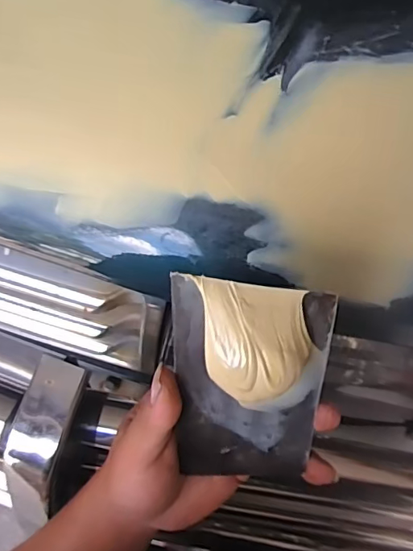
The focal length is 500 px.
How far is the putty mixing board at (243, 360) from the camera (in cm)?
24.5
